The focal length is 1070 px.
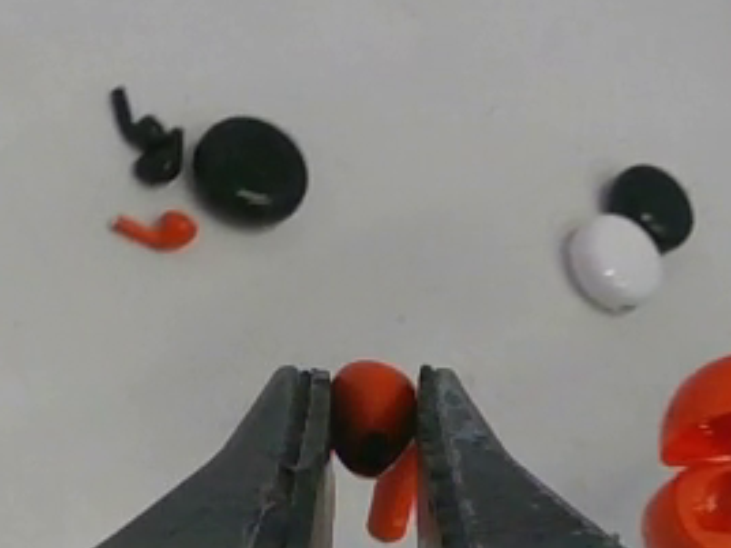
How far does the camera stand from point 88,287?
1.308 ft

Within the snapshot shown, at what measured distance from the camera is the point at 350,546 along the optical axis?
0.401 meters

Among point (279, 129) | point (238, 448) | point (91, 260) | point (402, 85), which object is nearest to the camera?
point (238, 448)

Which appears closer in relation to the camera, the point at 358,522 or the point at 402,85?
the point at 358,522

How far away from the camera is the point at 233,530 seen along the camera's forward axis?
0.089m

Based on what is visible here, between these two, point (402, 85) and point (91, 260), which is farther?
point (402, 85)

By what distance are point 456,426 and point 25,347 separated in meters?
0.290

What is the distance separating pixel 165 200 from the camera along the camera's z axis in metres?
0.432

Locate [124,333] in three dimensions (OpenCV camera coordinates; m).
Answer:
(-0.089, 0.022, 0.397)

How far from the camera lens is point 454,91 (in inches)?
21.40

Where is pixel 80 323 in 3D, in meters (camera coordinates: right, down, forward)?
(-0.104, 0.018, 0.391)

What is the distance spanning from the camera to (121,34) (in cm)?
46.0

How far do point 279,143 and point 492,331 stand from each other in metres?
0.127

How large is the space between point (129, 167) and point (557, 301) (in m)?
0.210

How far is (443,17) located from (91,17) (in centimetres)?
19.5

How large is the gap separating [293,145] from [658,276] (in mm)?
197

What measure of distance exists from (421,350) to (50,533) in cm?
17.4

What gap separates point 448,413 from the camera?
12.2 cm

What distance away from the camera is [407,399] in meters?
0.146

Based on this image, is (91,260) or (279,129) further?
(279,129)

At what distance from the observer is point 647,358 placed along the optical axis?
1.710 ft

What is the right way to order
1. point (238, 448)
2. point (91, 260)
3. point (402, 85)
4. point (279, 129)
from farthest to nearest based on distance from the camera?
point (402, 85) > point (279, 129) > point (91, 260) > point (238, 448)

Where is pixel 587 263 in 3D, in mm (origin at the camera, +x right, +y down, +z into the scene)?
(107, -5, 514)
